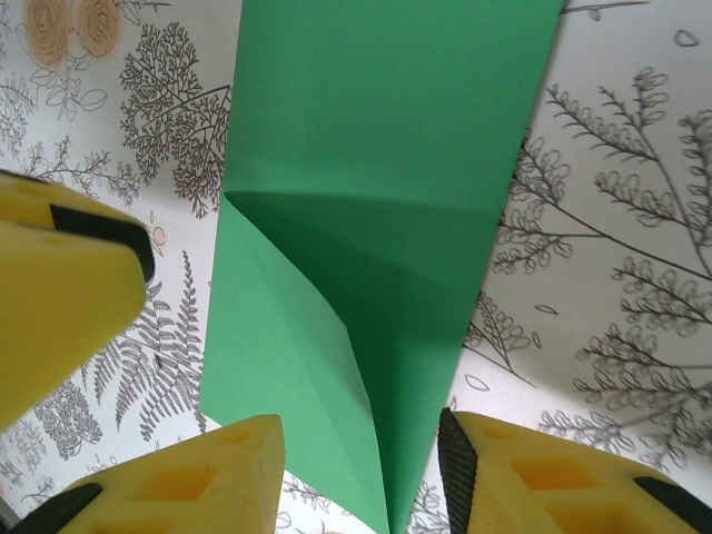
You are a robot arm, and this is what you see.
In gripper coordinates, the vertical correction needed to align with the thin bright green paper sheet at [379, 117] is 6 cm up.
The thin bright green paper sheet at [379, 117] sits 8 cm from the gripper's fingertips.
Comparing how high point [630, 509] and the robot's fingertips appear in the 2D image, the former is lower.
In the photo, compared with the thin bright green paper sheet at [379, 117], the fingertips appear lower.
